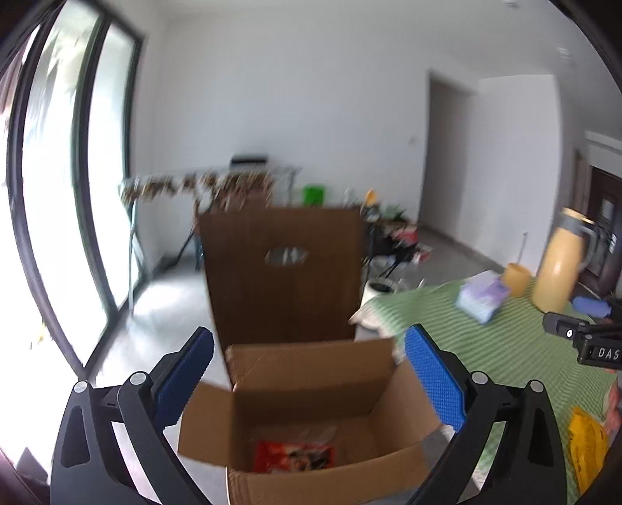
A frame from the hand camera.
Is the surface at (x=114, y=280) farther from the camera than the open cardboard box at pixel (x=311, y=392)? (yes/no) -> Yes
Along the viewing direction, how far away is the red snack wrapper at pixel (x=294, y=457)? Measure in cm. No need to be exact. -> 36 cm
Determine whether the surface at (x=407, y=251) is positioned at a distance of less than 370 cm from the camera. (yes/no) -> Yes
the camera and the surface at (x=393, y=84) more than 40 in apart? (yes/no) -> Yes
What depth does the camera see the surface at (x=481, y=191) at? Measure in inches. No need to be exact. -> 104 in
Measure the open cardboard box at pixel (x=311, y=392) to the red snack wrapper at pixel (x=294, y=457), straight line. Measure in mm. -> 162 mm
